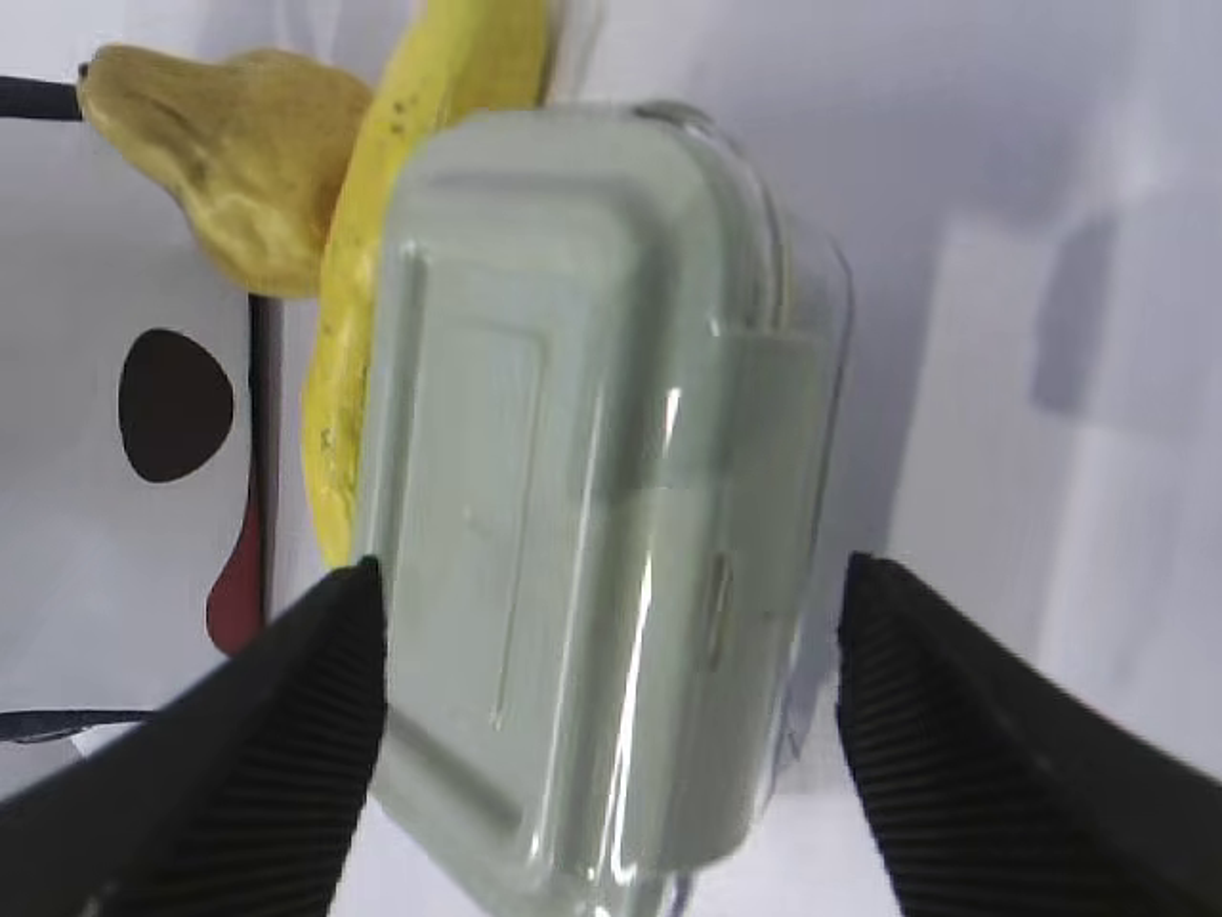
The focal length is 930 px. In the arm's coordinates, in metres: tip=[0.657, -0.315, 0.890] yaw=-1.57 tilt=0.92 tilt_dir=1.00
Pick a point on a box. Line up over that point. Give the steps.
Box: at (573, 440)
Going straight down, the gripper lands at: (767, 589)
Error right in the picture ≈ -0.026 m
Error up in the picture ≈ 0.024 m
Picture right, in the arm's axes = (cos(yaw), sin(yaw)) = (cos(-1.57), sin(-1.57)) = (0.001, -1.000)
Picture up, in the arm's axes = (-sin(yaw), cos(yaw)) = (1.000, 0.001)
Move = error right × picture right + error up × picture up = -0.026 × (0.001, -1.000) + 0.024 × (1.000, 0.001) = (0.024, 0.026) m
Goal = tip + move = (0.657, -0.315) + (0.024, 0.026) = (0.681, -0.289) m
Length of the move = √(0.024² + 0.026²) = 0.035 m
Lined up to begin with (within 0.02 m)? 0.035 ≥ 0.02, so no
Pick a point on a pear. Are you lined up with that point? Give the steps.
Pear: at (230, 153)
Going straight down, the gripper lands at: (767, 589)
Error right in the picture ≈ -0.179 m
Error up in the picture ≈ 0.106 m
Picture right, in the arm's axes = (cos(yaw), sin(yaw)) = (cos(-1.57), sin(-1.57)) = (0.001, -1.000)
Picture up, in the arm's axes = (-sin(yaw), cos(yaw)) = (1.000, 0.001)
Move = error right × picture right + error up × picture up = -0.179 × (0.001, -1.000) + 0.106 × (1.000, 0.001) = (0.106, 0.179) m
Goal = tip + move = (0.657, -0.315) + (0.106, 0.179) = (0.763, -0.136) m
Length of the move = √(0.106² + 0.179²) = 0.208 m
Lined up (within 0.02 m)? 0.208 ≥ 0.02, so no
